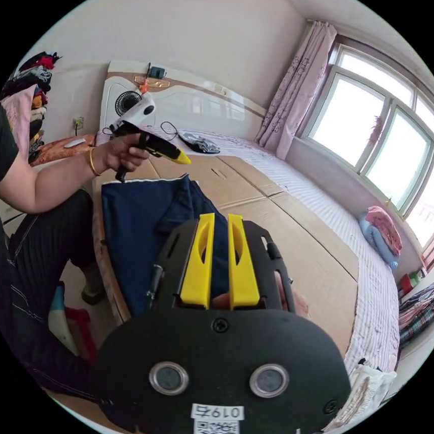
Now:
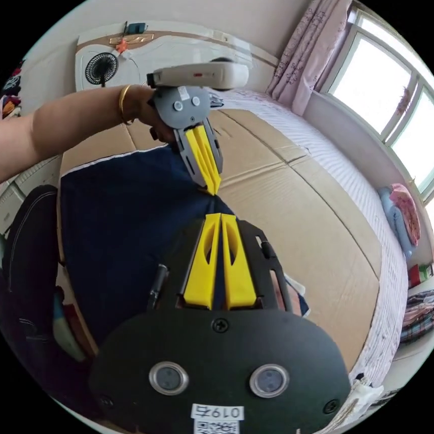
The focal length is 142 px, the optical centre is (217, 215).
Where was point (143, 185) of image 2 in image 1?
[171, 200]
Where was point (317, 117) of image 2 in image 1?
[297, 160]
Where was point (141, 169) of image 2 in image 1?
[169, 191]
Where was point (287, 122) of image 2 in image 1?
[270, 166]
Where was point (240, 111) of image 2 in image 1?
[232, 157]
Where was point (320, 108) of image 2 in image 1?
[300, 151]
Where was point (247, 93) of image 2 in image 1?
[239, 141]
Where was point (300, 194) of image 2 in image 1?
[276, 217]
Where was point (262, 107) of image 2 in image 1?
[250, 154]
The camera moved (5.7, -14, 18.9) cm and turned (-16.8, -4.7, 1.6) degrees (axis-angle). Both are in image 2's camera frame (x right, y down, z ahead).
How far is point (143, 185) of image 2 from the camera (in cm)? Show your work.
In image 1: (171, 200)
Lens distortion: too large to triangulate
Depth by eye ≈ 35.8 cm
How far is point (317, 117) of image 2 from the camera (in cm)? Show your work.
In image 1: (297, 160)
Lens distortion: too large to triangulate
Depth by eye ≈ 164.1 cm
